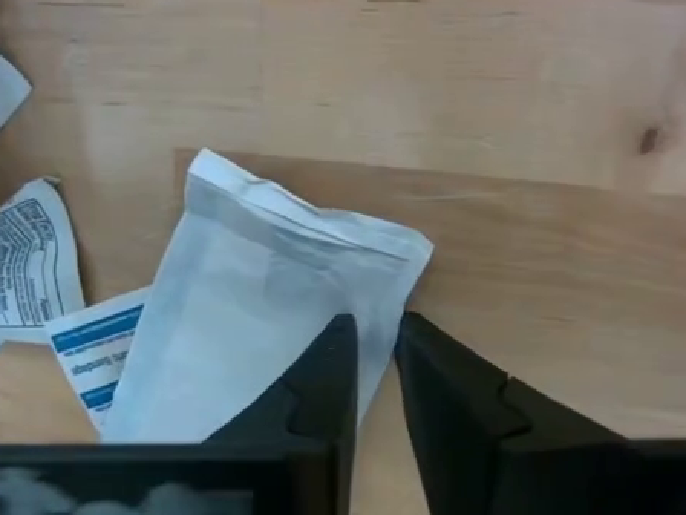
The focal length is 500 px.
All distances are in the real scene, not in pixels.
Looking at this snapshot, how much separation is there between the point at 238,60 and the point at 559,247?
7.4 cm

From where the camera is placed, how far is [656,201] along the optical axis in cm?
9.2

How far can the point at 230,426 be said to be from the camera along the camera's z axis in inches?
2.44

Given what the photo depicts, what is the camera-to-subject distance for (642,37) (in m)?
0.085

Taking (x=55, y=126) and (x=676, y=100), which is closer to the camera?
(x=676, y=100)

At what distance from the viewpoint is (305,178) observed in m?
0.105

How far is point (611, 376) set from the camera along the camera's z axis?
103mm

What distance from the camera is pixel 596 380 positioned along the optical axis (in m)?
0.104

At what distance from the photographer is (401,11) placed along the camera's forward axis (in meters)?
0.092

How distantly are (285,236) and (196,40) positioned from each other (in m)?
0.044

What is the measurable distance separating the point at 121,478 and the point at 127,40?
9.8 cm

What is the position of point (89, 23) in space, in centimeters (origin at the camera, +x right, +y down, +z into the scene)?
(-5.3, -4.9, 10.4)

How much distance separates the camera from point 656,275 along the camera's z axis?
95 mm

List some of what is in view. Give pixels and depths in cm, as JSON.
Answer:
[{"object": "plain white packet", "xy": [256, 313], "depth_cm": 11.1}]

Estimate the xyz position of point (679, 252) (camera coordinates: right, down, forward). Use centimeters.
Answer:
(6.3, -0.1, 9.3)

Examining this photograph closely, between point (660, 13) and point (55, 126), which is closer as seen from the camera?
point (660, 13)

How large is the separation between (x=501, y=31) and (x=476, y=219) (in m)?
0.035
